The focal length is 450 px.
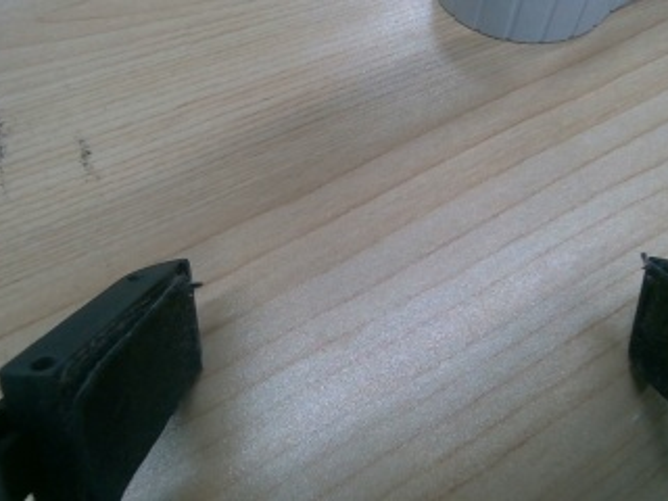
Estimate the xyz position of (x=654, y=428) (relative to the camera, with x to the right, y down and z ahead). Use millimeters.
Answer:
(63, 35, 84)

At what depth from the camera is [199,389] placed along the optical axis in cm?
9.5

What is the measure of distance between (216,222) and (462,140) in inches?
2.65

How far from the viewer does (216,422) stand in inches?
3.62

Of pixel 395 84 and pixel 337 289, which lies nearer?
pixel 337 289

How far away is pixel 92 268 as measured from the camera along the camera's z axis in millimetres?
110

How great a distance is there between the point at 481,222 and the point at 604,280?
0.100 feet

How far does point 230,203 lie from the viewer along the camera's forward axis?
0.115 meters

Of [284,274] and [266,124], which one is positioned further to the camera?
[266,124]

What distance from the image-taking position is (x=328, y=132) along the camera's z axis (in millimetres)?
123

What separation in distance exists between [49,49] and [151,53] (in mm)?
32

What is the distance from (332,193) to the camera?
0.115 m

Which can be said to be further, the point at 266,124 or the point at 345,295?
the point at 266,124

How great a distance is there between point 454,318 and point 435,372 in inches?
0.50

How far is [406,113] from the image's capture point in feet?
0.409

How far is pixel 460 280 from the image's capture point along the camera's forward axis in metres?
0.101

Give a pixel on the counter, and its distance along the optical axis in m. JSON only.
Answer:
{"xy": [362, 259], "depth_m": 0.106}

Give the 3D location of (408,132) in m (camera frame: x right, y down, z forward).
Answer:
(0.020, -0.032, 0.122)
